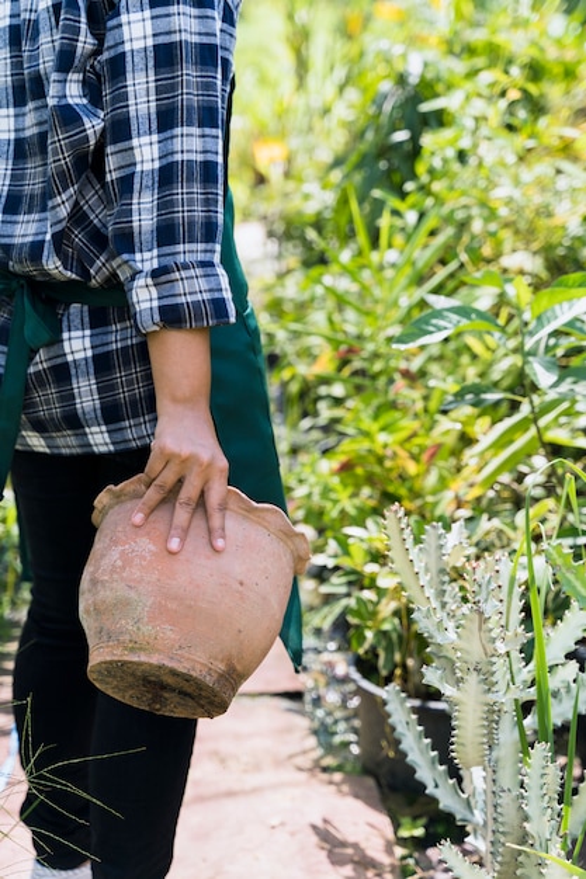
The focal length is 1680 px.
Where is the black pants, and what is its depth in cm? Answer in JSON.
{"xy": [66, 715], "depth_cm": 242.8}
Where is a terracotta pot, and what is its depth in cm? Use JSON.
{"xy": [184, 603], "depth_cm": 202.0}
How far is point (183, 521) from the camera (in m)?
2.025
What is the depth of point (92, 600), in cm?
206.6
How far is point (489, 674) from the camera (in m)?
2.118
